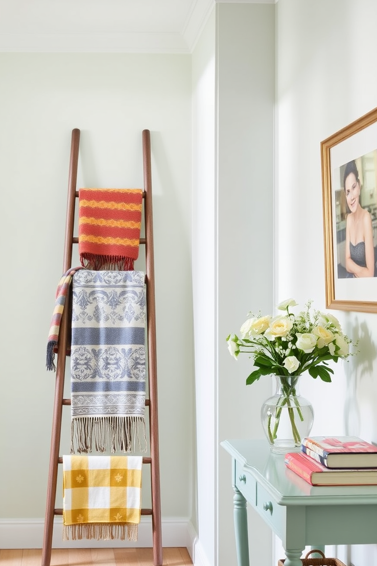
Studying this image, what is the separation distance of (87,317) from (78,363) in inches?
9.0

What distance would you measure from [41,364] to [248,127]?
1.63 m

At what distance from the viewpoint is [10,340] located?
3.78 m

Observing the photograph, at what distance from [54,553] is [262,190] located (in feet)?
6.92

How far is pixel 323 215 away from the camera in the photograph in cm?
244

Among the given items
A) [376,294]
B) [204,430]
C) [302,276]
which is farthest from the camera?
[204,430]

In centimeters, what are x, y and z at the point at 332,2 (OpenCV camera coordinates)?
(47, -91, 244)

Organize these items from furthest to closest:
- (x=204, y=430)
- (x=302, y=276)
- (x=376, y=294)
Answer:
(x=204, y=430), (x=302, y=276), (x=376, y=294)

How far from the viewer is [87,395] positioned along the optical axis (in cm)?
359

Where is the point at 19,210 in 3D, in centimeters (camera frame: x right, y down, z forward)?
(-88, -37, 380)

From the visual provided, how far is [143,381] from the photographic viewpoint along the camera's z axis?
361 cm

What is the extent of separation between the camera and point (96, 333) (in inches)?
143

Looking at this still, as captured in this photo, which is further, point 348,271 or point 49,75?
point 49,75

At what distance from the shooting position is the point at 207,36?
334cm

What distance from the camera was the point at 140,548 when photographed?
3.80m

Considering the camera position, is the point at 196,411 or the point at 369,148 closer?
the point at 369,148

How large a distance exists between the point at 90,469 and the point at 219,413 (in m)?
0.86

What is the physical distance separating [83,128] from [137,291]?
36.4 inches

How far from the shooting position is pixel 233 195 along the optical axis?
310cm

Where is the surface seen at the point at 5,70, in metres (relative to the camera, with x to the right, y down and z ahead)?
(-0.95, -1.10, 3.80)

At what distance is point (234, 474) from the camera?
247 centimetres

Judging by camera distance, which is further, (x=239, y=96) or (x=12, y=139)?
(x=12, y=139)

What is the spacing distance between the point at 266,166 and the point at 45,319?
4.74 ft
